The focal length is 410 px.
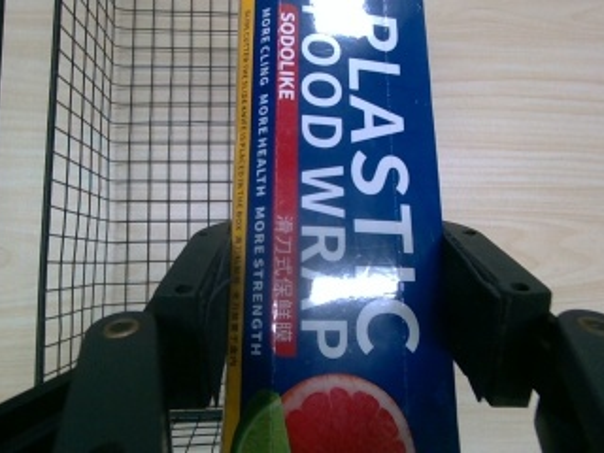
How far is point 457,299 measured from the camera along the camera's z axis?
3.28 inches

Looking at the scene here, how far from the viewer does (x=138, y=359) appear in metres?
0.060

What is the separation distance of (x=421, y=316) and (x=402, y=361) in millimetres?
10

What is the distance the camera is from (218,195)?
0.268 m

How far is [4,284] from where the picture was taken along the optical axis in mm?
252

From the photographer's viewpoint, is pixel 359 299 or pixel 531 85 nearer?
pixel 359 299

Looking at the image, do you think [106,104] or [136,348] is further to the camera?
[106,104]

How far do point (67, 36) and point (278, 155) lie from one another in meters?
0.255

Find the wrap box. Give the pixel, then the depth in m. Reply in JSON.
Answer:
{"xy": [338, 216], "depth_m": 0.086}

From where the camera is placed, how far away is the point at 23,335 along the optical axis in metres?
0.250

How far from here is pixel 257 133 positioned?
89 mm

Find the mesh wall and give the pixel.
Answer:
[140,142]

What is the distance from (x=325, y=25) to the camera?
0.097 m

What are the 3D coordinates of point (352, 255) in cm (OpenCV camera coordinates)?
(1.0, 0.6, 8.5)

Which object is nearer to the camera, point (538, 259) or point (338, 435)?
point (338, 435)

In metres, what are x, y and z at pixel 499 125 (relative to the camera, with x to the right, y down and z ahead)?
(0.140, -0.072, 0.292)

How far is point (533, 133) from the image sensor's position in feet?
0.963

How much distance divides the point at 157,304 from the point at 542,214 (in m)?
0.293

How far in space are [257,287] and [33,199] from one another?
0.243 meters
